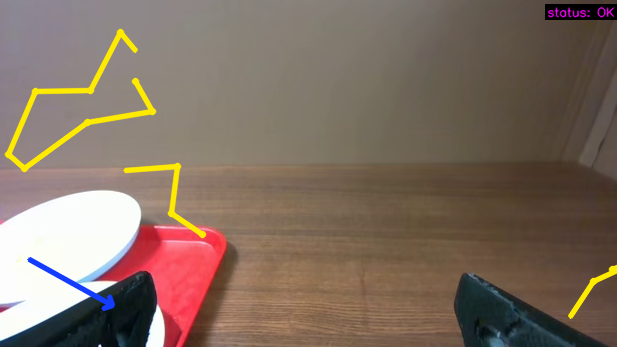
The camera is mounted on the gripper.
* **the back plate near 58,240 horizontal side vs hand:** left
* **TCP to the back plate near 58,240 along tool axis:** 9.9 inches
